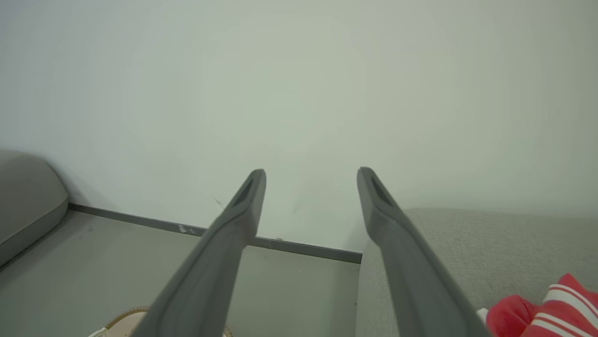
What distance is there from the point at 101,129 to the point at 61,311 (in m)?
0.552

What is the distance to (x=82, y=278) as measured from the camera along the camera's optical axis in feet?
2.320

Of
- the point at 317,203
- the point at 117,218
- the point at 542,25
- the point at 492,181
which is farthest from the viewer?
the point at 117,218

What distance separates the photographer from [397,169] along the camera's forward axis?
51.0 centimetres

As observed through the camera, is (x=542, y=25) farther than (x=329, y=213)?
No

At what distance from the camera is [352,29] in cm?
40.0

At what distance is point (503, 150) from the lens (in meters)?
0.422

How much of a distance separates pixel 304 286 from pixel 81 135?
2.983ft

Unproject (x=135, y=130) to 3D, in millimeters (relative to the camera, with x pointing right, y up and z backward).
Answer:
(-505, 105, -698)

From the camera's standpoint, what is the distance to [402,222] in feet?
0.260

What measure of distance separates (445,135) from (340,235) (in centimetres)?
38.6

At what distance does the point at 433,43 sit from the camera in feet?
1.227

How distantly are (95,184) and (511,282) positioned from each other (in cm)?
126.4

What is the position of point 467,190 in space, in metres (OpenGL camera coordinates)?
(0.353, -0.053, -0.486)

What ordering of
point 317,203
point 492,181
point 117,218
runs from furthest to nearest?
point 117,218 > point 317,203 > point 492,181

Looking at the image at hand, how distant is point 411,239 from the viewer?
0.240ft

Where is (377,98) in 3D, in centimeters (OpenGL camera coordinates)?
(14.8, 12.9, -44.6)

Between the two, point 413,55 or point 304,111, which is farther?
point 304,111

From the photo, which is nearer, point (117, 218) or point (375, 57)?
point (375, 57)

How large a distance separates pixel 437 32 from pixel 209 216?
79.9 centimetres

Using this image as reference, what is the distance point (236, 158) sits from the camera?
63.7 cm

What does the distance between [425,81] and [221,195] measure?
625 mm

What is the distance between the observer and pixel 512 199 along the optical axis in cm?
46.6
